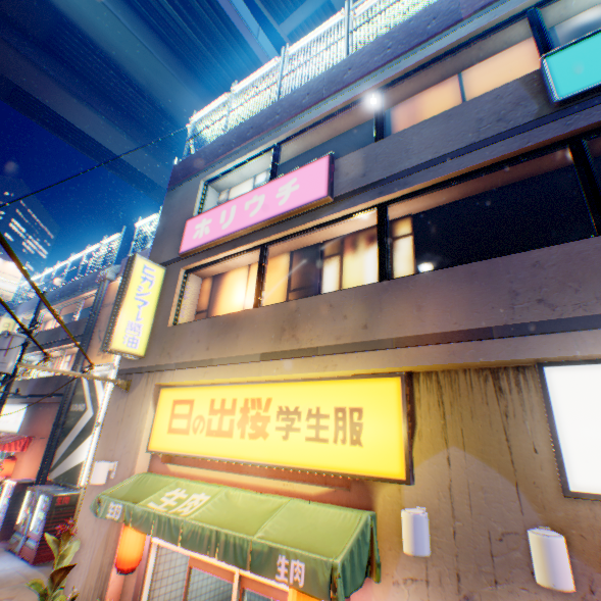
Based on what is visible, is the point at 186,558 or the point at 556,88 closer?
the point at 556,88

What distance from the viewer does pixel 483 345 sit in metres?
3.99

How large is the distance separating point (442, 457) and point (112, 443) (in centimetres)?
728

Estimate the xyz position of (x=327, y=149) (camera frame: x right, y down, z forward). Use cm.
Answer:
(66, -372, 813)

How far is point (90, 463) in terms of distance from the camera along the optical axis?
497 inches

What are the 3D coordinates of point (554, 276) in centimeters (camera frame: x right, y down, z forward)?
(302, -29, 383)

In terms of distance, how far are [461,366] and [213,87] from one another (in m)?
24.8

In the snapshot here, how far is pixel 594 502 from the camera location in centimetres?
316

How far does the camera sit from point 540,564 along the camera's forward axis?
293 centimetres

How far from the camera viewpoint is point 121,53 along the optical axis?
63.1 feet

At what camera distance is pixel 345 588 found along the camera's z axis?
132 inches

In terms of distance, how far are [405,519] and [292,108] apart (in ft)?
29.1

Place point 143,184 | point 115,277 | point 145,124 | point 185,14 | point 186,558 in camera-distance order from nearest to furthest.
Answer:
1. point 186,558
2. point 115,277
3. point 185,14
4. point 145,124
5. point 143,184

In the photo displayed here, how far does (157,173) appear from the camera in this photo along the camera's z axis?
27.8m

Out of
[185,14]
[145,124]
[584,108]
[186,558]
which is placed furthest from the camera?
[145,124]

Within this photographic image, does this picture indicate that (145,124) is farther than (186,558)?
Yes

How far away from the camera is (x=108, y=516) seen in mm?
5650

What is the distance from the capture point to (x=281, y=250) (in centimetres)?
757

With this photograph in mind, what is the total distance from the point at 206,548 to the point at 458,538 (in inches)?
126

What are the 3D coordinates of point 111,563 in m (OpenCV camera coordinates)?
(-3.63, 5.07, 6.24)

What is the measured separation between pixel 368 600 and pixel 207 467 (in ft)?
11.9

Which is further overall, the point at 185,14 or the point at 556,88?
the point at 185,14

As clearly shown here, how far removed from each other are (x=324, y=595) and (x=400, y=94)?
860cm
